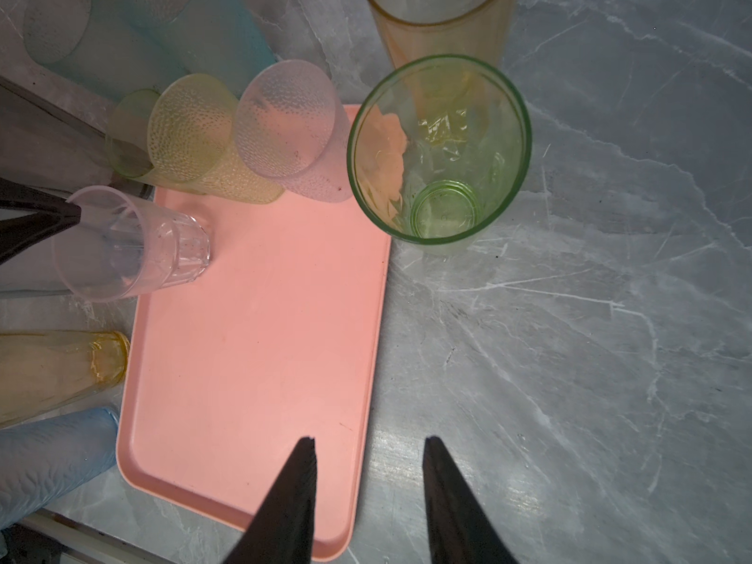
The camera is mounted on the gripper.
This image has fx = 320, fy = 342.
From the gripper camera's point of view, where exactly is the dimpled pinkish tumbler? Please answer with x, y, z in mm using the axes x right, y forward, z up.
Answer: (-55, 209, 92)
